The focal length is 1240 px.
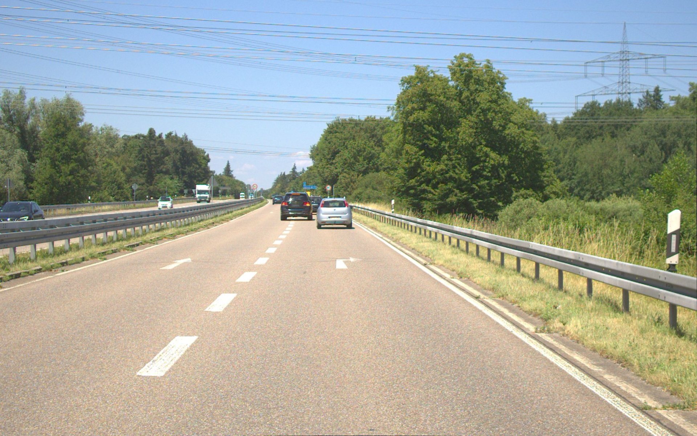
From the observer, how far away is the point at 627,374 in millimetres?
10803

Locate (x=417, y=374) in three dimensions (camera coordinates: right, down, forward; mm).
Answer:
(614, 1382, 10758)

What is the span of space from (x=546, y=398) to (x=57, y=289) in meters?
12.6

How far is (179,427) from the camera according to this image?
833cm

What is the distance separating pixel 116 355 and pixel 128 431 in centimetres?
389

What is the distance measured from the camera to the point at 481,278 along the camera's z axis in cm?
2267

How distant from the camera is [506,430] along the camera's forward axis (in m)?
8.23

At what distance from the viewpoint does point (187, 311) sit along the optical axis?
16.7m

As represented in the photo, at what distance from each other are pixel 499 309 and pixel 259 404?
815cm

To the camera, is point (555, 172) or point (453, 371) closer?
point (453, 371)

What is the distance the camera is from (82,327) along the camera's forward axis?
47.4ft

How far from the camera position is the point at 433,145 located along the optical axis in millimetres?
79494

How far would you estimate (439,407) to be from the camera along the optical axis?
9.10 metres

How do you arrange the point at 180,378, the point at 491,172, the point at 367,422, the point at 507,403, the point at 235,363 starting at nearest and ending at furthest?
the point at 367,422 → the point at 507,403 → the point at 180,378 → the point at 235,363 → the point at 491,172

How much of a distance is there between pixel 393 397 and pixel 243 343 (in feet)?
12.2

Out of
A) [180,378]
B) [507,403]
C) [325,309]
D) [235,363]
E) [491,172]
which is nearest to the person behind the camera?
[507,403]

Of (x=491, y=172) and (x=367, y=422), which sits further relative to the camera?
(x=491, y=172)

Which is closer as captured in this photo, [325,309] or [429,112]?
[325,309]

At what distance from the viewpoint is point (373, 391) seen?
9825 mm

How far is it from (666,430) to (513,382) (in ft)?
7.40

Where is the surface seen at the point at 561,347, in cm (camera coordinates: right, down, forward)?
(220, 136, 1268)

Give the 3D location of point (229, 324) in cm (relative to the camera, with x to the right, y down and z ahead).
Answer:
(-140, 132, 1492)

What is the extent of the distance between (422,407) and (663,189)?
33.5 meters
